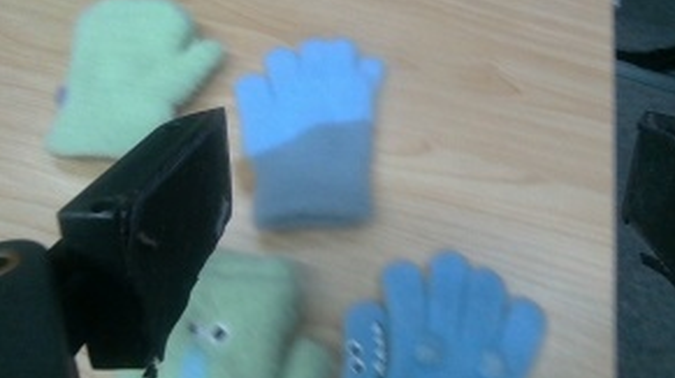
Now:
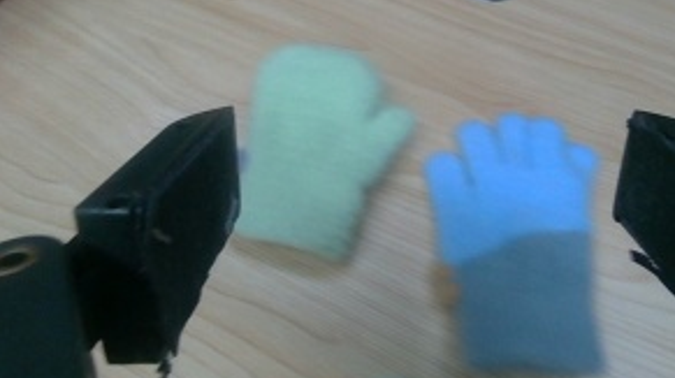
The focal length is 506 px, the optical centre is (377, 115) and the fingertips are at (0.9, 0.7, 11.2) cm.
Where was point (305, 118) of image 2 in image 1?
[120, 55]
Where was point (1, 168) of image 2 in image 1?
out of view
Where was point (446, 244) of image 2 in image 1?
[247, 143]
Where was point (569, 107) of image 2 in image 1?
[367, 32]
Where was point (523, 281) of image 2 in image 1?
[309, 161]
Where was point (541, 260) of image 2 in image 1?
[327, 145]
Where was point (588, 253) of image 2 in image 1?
[371, 138]
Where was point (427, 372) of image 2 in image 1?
[234, 242]
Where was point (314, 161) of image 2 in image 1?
[128, 87]
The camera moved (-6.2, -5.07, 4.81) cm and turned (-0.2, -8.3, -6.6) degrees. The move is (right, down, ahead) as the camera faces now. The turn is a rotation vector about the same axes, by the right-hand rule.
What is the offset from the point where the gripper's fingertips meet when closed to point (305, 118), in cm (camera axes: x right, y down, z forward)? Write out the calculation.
Same point in image 1: (120, 55)
Lens distortion: small
Corrected for the turn = (120, 55) rotated by (0.2, 8.3, 6.6) degrees = (214, 33)
Disparity in x = 214 - 305 = -91 px
Pixels from centre = 214 - 377 = -163 px
Depth = (focal length · move right - pixels from centre · move ahead) / disparity = (506 · (-6.2) - (-163) · 4.81) / (-91) = (-3137.2 - (-784.03)) / (-91) = -2353.17 / (-91) = 25.9 cm
Right of the camera = (x - centre x) · depth / focal length = (305 - 377) · 25.9 / 506 = -3.7 cm
Down from the camera = (y - centre y) · depth / focal length = (118 - 115) · 25.9 / 506 = 0.2 cm
Offset = (right, down, depth) - fingertips = (-3.7, 0.2, 25.9) - (0.9, 0.7, 11.2) = (-4.6, -0.5, 14.7) cm
If I closed now, would that point be between the fingertips? no
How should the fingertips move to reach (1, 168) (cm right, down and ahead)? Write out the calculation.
Same point in image 1: out of view, so can't triangulate
Estimated depth ≈ 24.9 cm
Right of the camera ≈ -18.7 cm
Down from the camera ≈ 2.6 cm
Offset = (right, down, depth) - fingertips = (-18.7, 2.6, 24.9) - (0.9, 0.7, 11.2) = (-19.6, 1.9, 13.7) cm
If I closed now, would that point be between the fingertips? no
